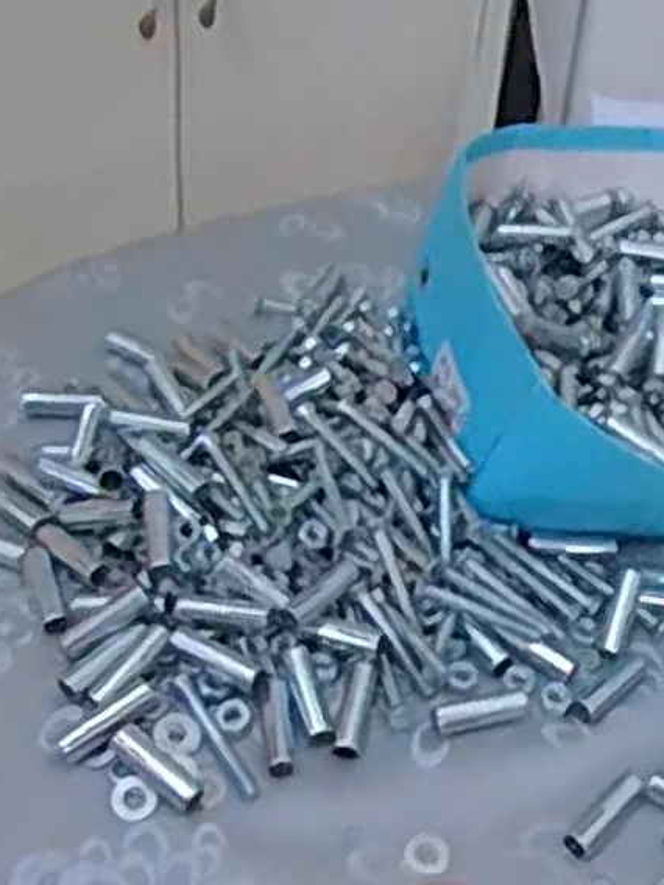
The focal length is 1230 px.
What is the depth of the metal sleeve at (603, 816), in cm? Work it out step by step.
Opposite edges: (640, 775), (570, 854)
Physical size ≈ 4.0 cm
Size in the image = √((640 - 570)² + (854 - 775)²) = 106 px
Distance = focal length × physical size / size in the image = 1230 × 4.0 / 106 = 46.4 cm
